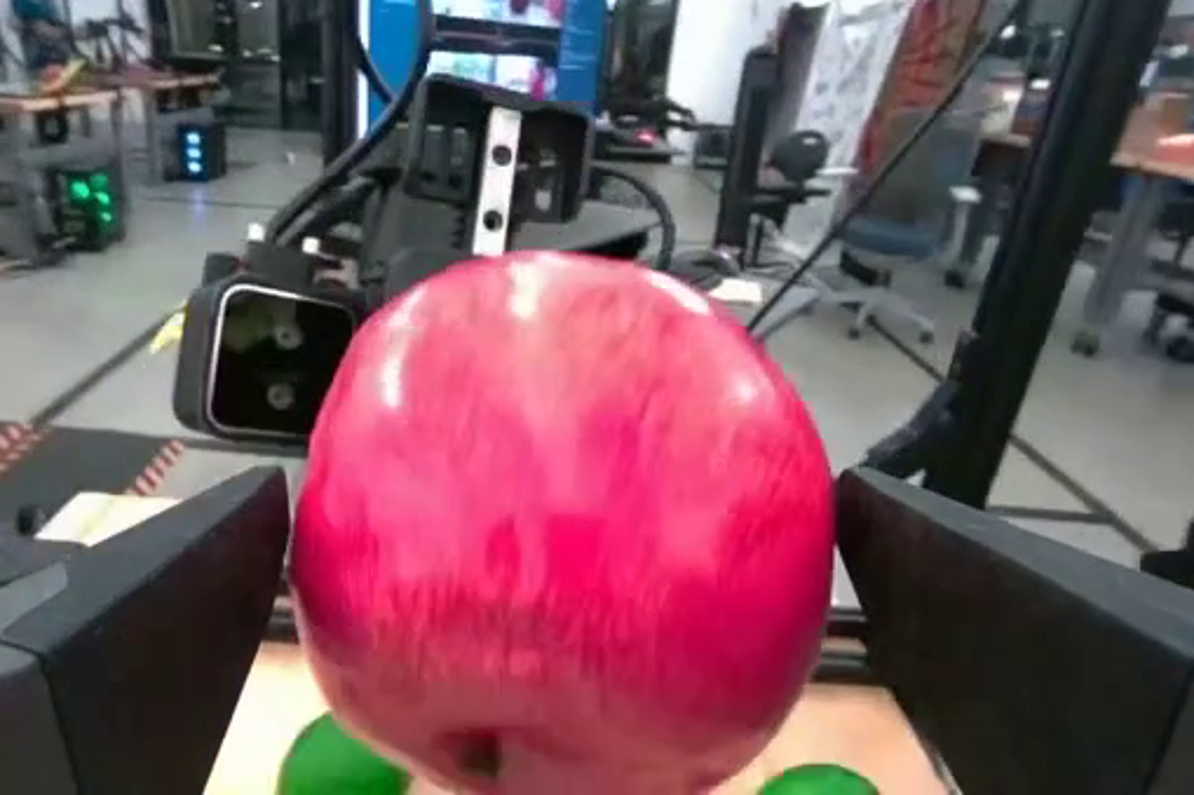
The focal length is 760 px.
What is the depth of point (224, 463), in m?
2.473
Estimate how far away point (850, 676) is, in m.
0.604
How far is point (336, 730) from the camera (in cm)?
45.6
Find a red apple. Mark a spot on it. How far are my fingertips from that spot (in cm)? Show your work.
Where the fingertips would meet: at (559, 512), depth ≈ 11.0 cm
Red apple: at (564, 547), depth ≈ 8.3 cm
Ahead = object depth - fingertip depth = 8.3 - 11.0 = -2.7 cm
Right of the fingertips ≈ -0.2 cm
Down from the fingertips ≈ -0.1 cm
Straight-line distance = sqrt(ahead^2 + right^2 + down^2) = sqrt((-2.7)^2 + (-0.2)^2 + (-0.1)^2) = 2.7 cm
